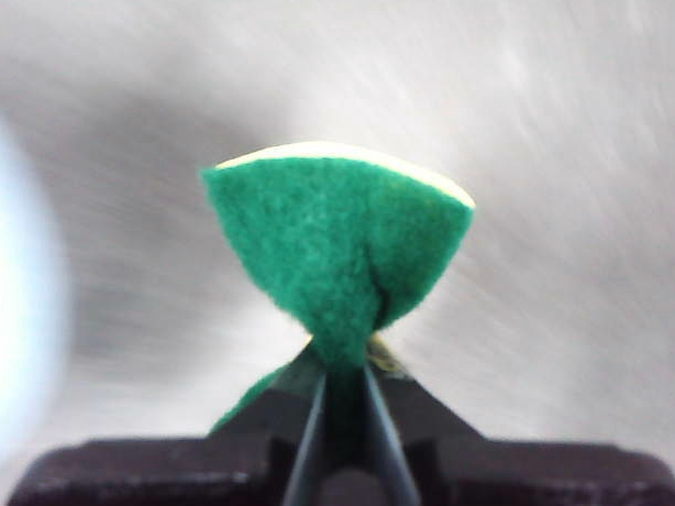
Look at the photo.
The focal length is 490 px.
Seen from the camera, the point at <174, 188> lies at a depth of 29 centimeters.
Of the two, the point at <445, 221> and the point at <157, 340>, the farther is the point at <157, 340>.
From where the picture was taken, the point at <349, 436> is about 11 centimeters away.
The estimated distance from the point at <648, 319> to the point at <157, 340> is 26 centimeters.
